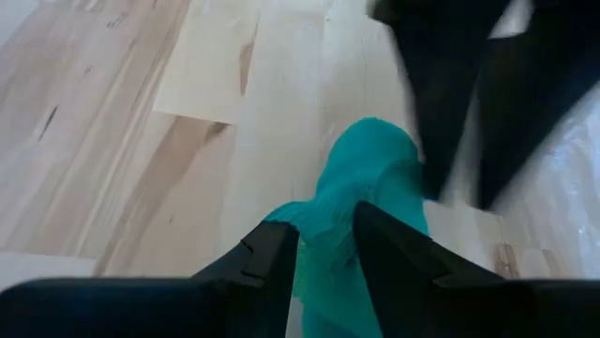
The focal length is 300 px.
How far away does the surface at (326,129) sit from the point where this was shot? Answer in a sentence.
Answer: The surface at (326,129) lies at roughly 0.165 meters from the camera.
How far away does the surface at (250,103) sit from the point where this was shot? Answer in a sentence.
Answer: The surface at (250,103) lies at roughly 0.162 meters from the camera.
How far away does the surface at (92,82) sit from the point where this was shot? Answer in a sentence.
Answer: The surface at (92,82) lies at roughly 0.148 meters from the camera.
How far away does the surface at (391,311) sit from the point where this was shot? Answer in a sentence.
Answer: The surface at (391,311) lies at roughly 0.078 meters from the camera.
How far away does the surface at (328,143) sit from the point where this was shot? Answer in a sentence.
Answer: The surface at (328,143) lies at roughly 0.161 meters from the camera.
How far away does the surface at (282,150) sit from the point where this was shot? Answer in a sentence.
Answer: The surface at (282,150) lies at roughly 0.153 meters from the camera.
